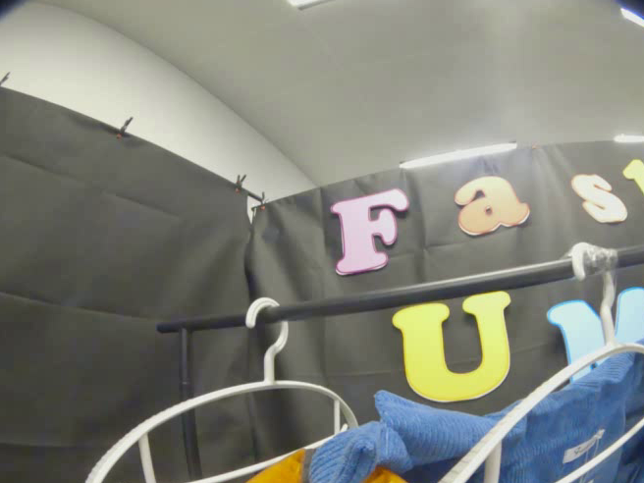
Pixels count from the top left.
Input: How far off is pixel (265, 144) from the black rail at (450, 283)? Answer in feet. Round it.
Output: 8
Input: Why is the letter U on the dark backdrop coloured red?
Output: The letter U is not red; it is yellow.
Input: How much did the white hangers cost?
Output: Can't tell from the photo
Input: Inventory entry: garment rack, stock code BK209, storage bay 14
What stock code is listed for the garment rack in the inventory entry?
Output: BK209
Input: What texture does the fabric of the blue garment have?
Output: Ribbed, like corduroy
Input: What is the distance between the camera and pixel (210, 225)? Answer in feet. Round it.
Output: 4
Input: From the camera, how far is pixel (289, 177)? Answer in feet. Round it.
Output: 8
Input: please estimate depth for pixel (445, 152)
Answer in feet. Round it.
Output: 9
